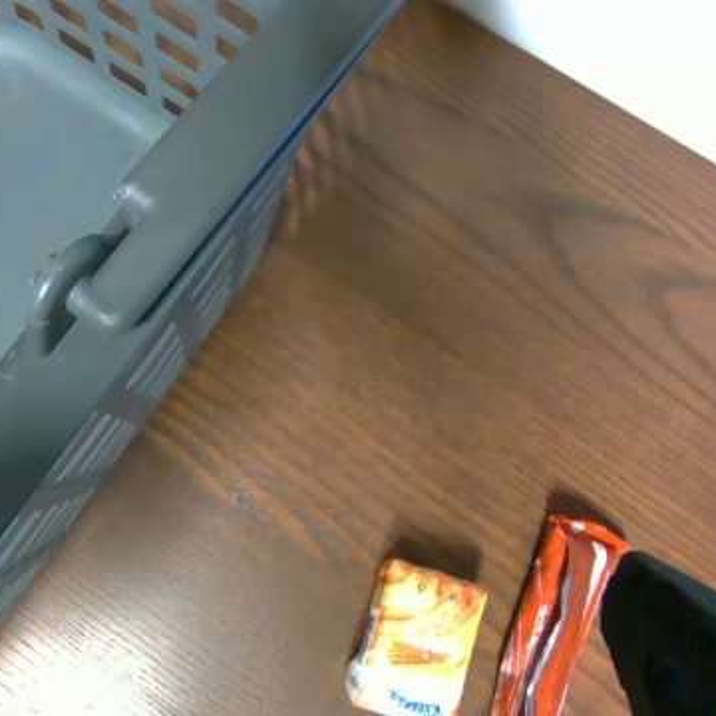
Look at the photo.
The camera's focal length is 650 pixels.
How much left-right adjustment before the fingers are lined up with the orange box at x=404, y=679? right by 0.055 m
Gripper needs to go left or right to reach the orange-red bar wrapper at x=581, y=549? right
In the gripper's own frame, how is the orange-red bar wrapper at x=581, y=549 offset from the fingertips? right by 0.156 m, down by 0.174 m, forward by 0.197 m
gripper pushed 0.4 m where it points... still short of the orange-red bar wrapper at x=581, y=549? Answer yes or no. no
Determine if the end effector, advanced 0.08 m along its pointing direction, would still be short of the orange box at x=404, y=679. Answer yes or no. yes
